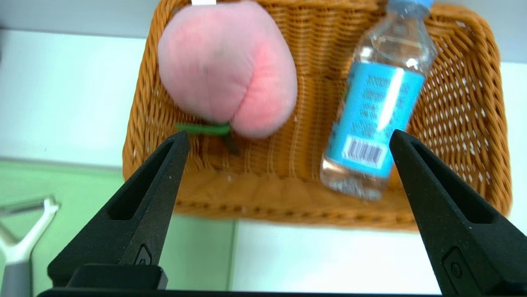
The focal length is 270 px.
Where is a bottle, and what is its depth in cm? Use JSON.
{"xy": [394, 53], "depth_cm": 20.7}
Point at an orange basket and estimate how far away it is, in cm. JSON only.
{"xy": [260, 185], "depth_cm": 24.7}
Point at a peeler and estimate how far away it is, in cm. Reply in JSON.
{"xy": [17, 283], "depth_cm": 25.1}
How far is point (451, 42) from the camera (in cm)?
24.4
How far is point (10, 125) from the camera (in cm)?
30.6
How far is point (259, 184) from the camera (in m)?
0.250
